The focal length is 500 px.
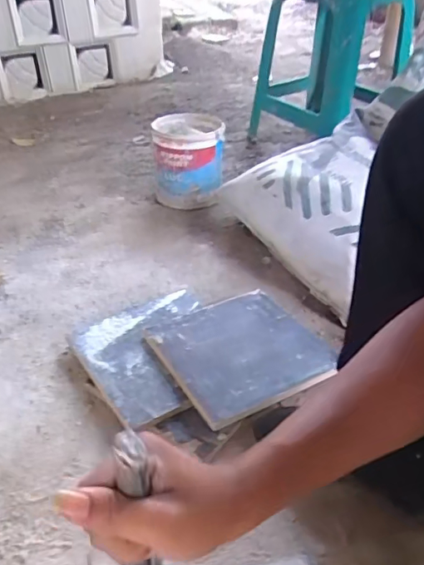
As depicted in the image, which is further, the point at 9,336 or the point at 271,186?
the point at 271,186

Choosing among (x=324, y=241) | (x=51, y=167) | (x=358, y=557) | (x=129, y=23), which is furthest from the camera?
(x=129, y=23)

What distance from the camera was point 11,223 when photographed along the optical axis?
114.7 centimetres

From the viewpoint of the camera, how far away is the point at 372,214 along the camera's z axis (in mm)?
571

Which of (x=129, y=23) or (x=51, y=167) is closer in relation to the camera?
(x=51, y=167)

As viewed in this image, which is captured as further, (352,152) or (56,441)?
(352,152)

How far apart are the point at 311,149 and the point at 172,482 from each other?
893mm

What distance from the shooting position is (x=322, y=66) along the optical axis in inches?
64.98

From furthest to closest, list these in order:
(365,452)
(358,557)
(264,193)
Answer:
1. (264,193)
2. (358,557)
3. (365,452)

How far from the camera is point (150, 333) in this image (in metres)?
0.847

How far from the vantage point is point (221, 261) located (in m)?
1.082

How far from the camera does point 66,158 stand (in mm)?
1517

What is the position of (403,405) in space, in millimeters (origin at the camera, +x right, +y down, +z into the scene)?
(143, 92, 379)

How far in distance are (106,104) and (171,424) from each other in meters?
1.448

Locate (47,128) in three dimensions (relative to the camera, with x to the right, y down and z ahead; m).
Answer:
(-0.518, -0.485, 1.577)

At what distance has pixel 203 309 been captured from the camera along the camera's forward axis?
2.998 ft

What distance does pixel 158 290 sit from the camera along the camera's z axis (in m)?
1.013

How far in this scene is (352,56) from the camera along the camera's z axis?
1.451 metres

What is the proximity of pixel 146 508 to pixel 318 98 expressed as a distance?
5.276 feet

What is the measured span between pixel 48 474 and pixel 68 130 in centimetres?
124.9

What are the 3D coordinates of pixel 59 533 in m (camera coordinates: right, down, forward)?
(-0.194, 0.318, 0.617)

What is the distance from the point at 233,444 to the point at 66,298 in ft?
1.464

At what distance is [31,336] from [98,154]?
803mm
